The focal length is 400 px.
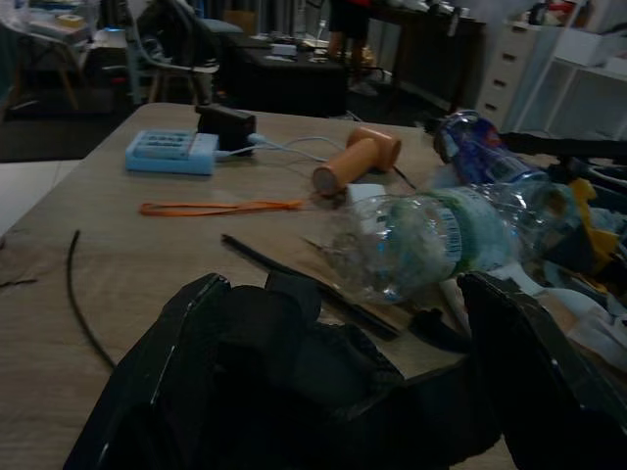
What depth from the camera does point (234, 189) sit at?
1.205 feet

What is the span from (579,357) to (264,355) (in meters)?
0.07

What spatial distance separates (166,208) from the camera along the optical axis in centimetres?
32.9

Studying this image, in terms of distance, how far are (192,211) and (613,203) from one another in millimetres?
360

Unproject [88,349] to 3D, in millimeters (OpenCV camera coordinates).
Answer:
(-119, 60, 207)

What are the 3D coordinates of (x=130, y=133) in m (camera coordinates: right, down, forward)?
(-0.208, -0.114, 0.445)

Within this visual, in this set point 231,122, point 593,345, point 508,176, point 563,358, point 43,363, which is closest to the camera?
point 563,358

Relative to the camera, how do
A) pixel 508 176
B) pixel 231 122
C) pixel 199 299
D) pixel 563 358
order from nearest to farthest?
pixel 563 358 < pixel 199 299 < pixel 508 176 < pixel 231 122

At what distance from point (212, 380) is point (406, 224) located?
0.15m

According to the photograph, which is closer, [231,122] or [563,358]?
[563,358]

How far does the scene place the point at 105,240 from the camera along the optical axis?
0.28 metres

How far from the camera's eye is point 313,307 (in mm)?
139

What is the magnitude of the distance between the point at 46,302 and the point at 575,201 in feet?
1.19

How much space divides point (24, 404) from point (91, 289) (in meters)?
0.08

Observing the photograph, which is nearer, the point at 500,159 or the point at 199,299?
the point at 199,299

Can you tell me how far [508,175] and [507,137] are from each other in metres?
0.20

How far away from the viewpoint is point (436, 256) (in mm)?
221

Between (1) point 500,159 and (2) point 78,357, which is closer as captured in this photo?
(2) point 78,357

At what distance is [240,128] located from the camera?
0.41 m

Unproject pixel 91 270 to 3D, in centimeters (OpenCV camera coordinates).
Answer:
(-14.6, 2.3, 25.7)

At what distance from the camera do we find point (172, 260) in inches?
10.80

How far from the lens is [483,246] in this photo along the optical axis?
0.764 feet

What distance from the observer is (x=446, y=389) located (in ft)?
0.33
